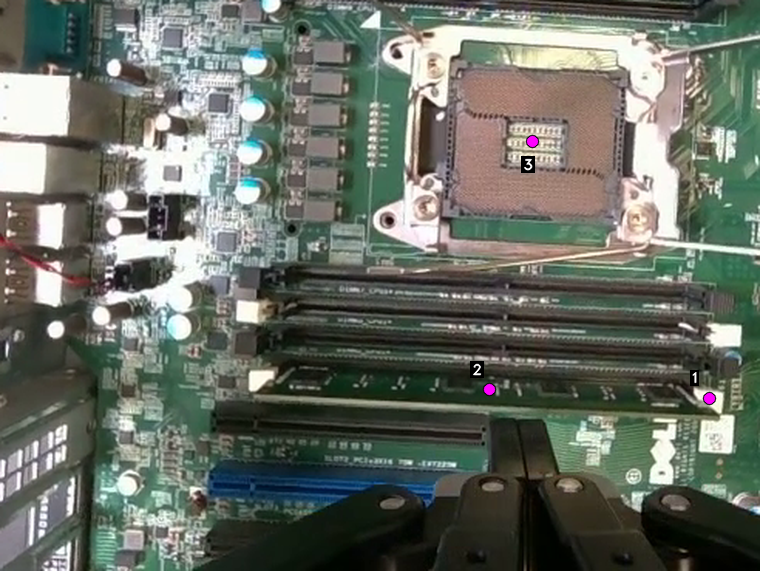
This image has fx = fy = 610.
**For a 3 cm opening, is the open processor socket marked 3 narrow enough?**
Nope.

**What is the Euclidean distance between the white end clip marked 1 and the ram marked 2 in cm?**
7

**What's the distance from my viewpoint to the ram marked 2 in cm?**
19

